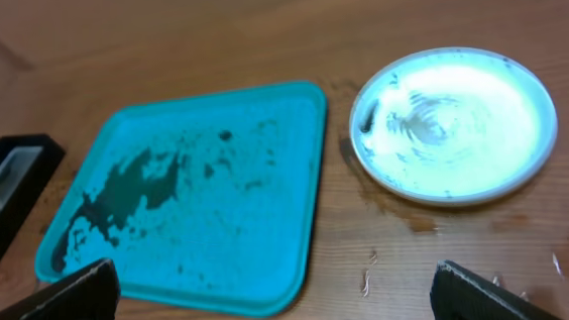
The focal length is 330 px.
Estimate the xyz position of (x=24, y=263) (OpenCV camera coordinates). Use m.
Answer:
(-0.395, 0.158, 0.481)

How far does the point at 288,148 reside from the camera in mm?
419

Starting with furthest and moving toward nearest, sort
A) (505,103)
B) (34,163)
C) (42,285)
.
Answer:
(34,163), (42,285), (505,103)

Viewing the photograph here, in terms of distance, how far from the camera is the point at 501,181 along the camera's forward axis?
30.2 centimetres

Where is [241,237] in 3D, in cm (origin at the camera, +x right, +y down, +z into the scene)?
(-4.9, 8.9, 37.4)

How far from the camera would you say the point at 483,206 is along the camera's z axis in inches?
12.08

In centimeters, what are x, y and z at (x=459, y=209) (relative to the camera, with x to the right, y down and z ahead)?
(16.5, 4.7, 31.3)

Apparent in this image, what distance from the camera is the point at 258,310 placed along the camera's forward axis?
31.7cm

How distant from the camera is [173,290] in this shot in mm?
370

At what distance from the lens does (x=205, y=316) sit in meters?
0.343

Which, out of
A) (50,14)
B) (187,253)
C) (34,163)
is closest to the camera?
(187,253)

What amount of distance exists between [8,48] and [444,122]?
1.094 m

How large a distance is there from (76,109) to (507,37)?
2.520ft

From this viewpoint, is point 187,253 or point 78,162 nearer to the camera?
point 187,253

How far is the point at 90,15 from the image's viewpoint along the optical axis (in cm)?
71.9

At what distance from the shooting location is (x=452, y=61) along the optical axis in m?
0.376

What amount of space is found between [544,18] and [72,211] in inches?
27.28

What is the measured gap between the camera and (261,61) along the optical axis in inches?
21.28

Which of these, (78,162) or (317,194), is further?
(78,162)

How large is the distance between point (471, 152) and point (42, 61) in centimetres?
106.2

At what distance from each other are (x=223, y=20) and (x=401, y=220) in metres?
0.530

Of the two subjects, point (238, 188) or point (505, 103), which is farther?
point (238, 188)

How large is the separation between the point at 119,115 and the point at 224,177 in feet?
0.929
